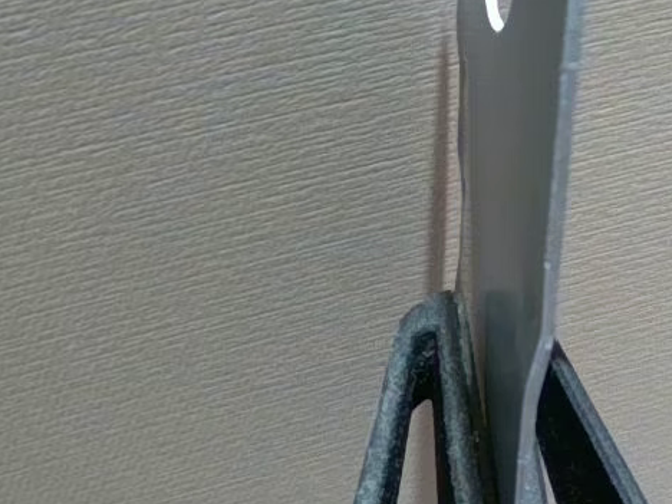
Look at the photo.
If you measured straight from point (412, 171) to point (455, 332) with a ruler, what would you get?
0.045m
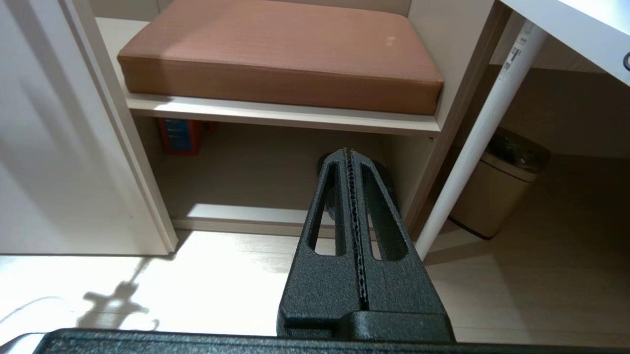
If you measured straight from point (602, 163) to point (422, 35) with a ruler, what would you get?
1.109m
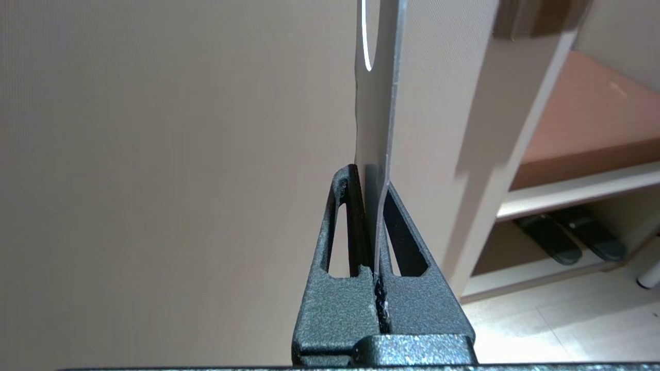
If you measured straight from point (143, 270) to point (615, 186) with a ruler, what would you get?
0.920m
